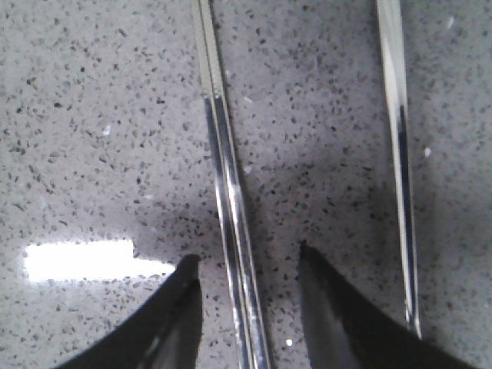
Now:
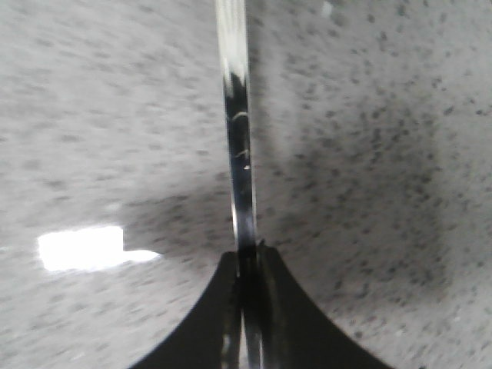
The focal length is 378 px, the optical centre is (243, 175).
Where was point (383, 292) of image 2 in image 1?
[476, 265]
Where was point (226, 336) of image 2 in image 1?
on the gripper
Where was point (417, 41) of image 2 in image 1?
out of view
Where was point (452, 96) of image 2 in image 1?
out of view
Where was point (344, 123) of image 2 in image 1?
[456, 113]
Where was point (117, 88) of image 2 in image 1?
[269, 66]
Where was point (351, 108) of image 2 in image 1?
[464, 101]
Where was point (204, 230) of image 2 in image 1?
[326, 195]
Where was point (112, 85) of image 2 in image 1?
[265, 64]
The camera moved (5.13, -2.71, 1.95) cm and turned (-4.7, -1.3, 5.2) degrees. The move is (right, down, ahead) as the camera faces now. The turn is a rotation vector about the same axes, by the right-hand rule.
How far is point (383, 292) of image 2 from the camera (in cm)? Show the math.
Same point in image 1: (476, 265)
Lens distortion: small
Corrected for the turn = (476, 265) rotated by (4.7, 1.3, -5.2) degrees = (491, 212)
Disparity in x = 491 - 383 = 108 px
Pixels from centre = 491 - 243 = 248 px
Depth = (focal length × move right - pixels from centre × move ahead) / disparity = (378 × 5.13 - 248 × 1.95) / 108 = (1939.14 - 483.6) / 108 = 1455.54 / 108 = 13.5 cm
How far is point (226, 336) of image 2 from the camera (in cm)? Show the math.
Same point in image 1: it moves with the camera, so can't triangulate
Depth ≈ 7.3 cm
